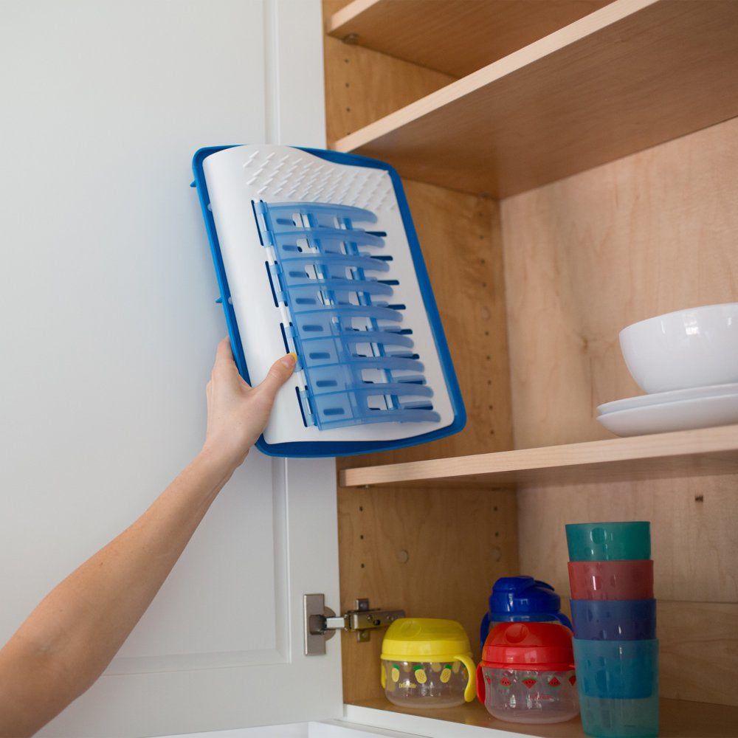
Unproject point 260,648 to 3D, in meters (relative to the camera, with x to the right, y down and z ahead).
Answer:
(-0.13, 0.35, 1.12)

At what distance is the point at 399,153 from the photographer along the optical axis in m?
1.29

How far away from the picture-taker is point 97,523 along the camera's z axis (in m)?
1.02

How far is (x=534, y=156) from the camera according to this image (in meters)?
1.31

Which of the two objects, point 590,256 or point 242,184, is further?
point 590,256

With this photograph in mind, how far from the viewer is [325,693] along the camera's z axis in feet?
3.79

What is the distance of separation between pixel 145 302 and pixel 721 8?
2.35 ft

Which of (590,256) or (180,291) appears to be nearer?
(180,291)

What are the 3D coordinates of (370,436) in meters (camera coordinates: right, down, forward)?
(0.00, 0.08, 1.10)

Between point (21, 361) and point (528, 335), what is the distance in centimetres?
77

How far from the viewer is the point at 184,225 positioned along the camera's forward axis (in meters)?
1.15

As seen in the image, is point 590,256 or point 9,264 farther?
point 590,256

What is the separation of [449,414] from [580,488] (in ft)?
0.94

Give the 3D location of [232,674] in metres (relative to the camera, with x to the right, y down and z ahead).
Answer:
(-0.16, 0.37, 1.08)

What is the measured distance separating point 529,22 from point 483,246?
0.34 m

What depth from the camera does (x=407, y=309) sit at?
3.87ft

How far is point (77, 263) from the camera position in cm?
106

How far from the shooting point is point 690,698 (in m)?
1.14

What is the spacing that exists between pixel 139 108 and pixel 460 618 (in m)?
0.83

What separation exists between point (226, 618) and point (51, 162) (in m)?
0.58

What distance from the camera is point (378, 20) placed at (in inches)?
51.8
